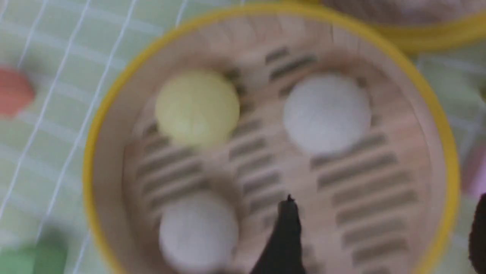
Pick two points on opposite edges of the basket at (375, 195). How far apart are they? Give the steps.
Actual size ≈ 21.8 cm
Opposite edges: (88, 138), (453, 138)
Apparent size = 453 - 88 = 365 px
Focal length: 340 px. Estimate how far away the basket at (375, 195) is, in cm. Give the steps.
Distance from the camera = focal length · actual size / apparent size = 340 · 21.8 / 365 = 20.3 cm
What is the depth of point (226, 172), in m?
0.238
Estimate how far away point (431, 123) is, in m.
0.181
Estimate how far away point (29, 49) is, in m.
0.335
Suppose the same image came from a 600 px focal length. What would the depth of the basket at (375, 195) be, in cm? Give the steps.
Distance from the camera = focal length · actual size / apparent size = 600 · 21.8 / 365 = 35.8 cm
